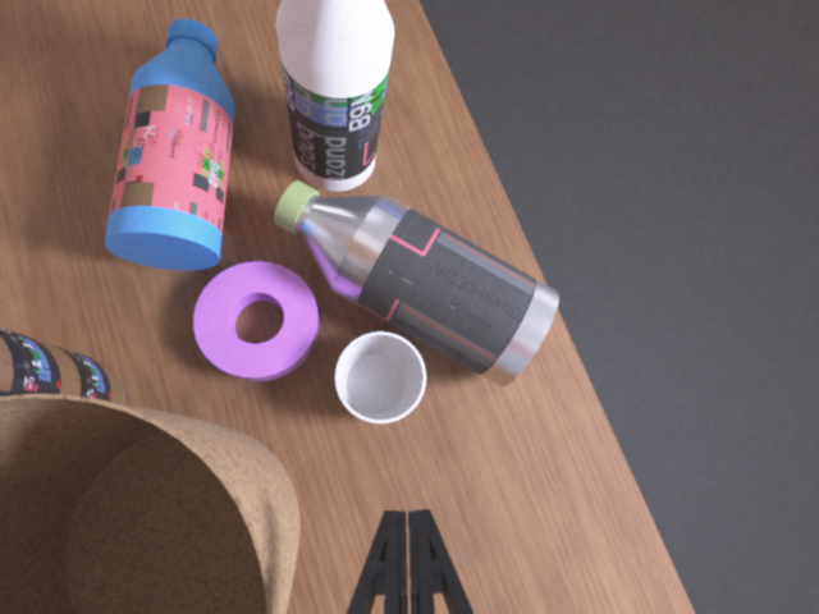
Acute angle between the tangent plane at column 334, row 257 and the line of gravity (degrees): 34°
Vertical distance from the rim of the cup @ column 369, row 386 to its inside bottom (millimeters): 37 mm
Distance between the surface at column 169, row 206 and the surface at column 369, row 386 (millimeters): 154 mm
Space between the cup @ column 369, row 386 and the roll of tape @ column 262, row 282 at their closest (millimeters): 21 mm
